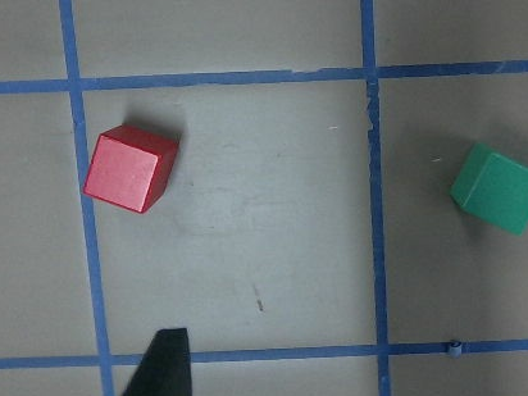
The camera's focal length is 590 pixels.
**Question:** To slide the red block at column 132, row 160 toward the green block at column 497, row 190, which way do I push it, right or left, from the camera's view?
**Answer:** Right.

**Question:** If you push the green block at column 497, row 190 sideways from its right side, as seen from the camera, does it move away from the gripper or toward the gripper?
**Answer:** Toward the gripper.

